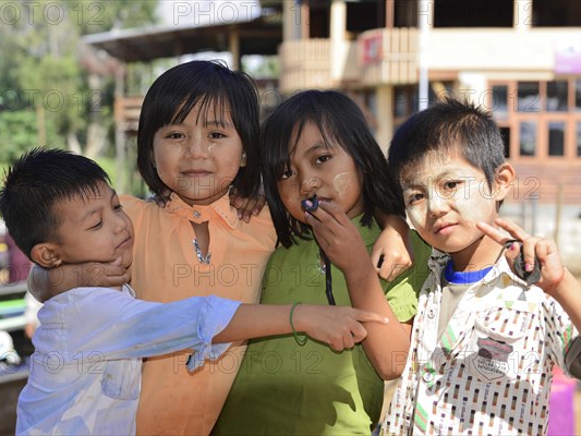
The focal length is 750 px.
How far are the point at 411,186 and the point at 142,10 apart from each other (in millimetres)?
40289

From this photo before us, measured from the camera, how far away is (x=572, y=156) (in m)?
17.9

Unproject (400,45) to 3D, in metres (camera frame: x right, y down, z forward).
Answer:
(2.67, -4.18, 18.10)

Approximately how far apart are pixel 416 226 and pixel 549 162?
55.8ft

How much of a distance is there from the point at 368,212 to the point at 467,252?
325 mm

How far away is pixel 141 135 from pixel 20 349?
5.65 meters

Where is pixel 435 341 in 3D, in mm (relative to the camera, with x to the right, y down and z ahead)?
(395, 337, 2039)

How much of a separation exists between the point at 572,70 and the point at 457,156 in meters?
16.9

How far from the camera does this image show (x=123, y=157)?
84.0 ft

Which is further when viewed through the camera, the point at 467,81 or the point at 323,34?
the point at 323,34

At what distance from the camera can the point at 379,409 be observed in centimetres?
225

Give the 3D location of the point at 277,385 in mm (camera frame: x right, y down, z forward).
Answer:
(-39, 499, 2222)

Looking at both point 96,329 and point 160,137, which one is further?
point 160,137

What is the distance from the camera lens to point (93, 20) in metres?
37.6

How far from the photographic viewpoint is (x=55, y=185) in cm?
205

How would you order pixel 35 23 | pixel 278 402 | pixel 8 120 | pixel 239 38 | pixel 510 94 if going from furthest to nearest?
pixel 35 23 → pixel 8 120 → pixel 239 38 → pixel 510 94 → pixel 278 402

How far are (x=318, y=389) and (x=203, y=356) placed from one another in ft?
1.66

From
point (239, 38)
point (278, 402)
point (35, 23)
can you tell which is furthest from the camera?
point (35, 23)

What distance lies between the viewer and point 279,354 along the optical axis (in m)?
2.23

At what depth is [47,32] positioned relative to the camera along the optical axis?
3799 centimetres

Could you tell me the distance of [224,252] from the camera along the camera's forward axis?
2357 mm

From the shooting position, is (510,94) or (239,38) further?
(239,38)

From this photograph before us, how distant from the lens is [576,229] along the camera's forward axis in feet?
50.3
